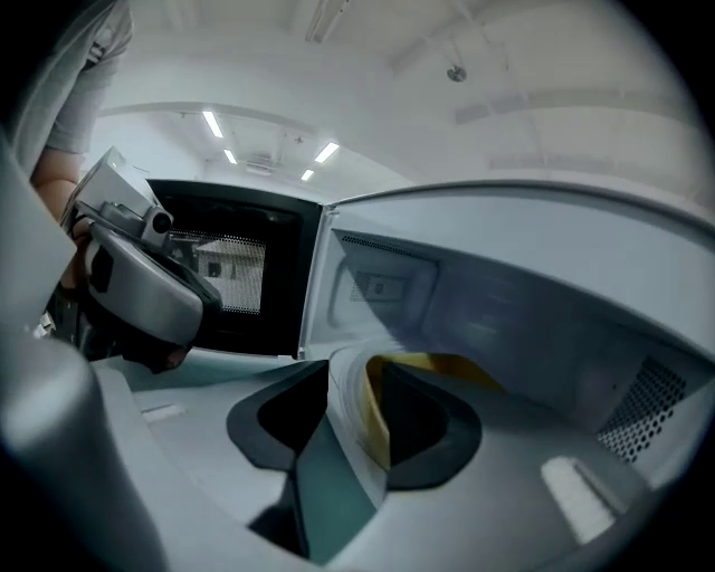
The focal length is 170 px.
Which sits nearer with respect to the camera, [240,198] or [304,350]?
[240,198]

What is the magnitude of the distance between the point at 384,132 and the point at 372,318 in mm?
2841

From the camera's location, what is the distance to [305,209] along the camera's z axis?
0.219m

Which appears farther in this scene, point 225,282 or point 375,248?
point 375,248

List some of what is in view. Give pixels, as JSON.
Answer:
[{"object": "yellow container", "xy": [447, 370]}]

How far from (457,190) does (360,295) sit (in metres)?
0.230

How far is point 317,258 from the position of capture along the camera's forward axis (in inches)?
9.64

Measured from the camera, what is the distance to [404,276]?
1.073ft

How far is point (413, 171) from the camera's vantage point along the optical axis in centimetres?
247.8

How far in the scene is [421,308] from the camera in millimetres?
367

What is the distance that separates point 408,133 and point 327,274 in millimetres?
3093

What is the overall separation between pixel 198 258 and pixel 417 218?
0.263 metres

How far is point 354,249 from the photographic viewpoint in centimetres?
26.4

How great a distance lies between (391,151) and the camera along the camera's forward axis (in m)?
2.191

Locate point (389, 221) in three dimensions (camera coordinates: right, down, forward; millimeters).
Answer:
(28, -47, 132)

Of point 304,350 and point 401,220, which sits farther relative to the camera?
point 304,350

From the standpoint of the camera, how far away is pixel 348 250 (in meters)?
0.259

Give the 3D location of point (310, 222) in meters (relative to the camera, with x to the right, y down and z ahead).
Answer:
(-0.064, -0.080, 0.228)
